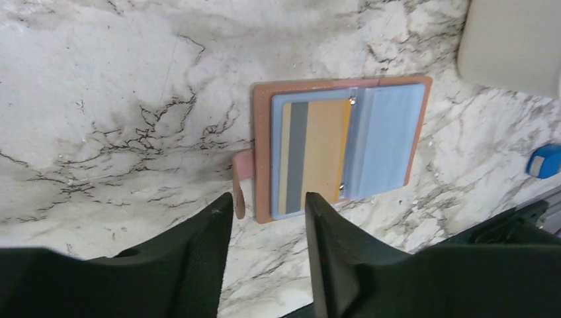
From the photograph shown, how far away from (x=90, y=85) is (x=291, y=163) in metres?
0.125

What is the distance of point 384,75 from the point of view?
0.224m

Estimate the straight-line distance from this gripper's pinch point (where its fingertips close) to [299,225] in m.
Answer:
0.104

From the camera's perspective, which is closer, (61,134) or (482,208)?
(61,134)

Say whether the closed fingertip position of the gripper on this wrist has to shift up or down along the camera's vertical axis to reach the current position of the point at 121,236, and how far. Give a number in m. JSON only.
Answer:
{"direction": "down", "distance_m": 0.028}

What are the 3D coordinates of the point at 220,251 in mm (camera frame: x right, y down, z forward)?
(-26, 37, 120)

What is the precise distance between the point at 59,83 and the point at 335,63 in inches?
6.31

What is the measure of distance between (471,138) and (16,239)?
0.392 meters

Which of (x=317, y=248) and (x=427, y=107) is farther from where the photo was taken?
(x=427, y=107)

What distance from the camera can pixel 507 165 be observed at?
1.241 ft

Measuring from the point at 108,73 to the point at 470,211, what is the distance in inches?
16.84

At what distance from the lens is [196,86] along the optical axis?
16.4 cm

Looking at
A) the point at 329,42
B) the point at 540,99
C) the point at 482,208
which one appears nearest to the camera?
the point at 329,42

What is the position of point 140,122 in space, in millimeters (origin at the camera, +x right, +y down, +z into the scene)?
(-79, -22, 158)

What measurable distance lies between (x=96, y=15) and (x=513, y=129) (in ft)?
1.414

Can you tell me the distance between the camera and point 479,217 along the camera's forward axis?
40.0cm

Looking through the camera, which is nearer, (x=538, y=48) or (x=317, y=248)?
(x=317, y=248)

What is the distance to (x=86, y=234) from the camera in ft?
0.549

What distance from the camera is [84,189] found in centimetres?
15.8

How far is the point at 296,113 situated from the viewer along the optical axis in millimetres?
190

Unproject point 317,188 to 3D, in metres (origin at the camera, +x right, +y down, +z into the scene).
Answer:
(0.026, 0.020, 0.224)

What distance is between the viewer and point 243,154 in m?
0.193

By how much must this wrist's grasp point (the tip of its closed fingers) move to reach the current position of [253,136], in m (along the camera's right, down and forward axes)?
(-0.012, -0.036, 0.043)

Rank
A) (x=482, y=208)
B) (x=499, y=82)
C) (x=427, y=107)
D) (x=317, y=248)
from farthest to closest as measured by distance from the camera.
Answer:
(x=482, y=208) > (x=427, y=107) > (x=499, y=82) > (x=317, y=248)

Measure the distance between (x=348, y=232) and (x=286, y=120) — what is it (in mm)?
111

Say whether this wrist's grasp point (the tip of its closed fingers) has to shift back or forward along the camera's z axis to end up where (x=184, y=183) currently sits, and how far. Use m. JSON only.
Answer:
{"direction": "forward", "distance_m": 0.034}

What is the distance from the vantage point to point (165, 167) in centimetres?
17.3
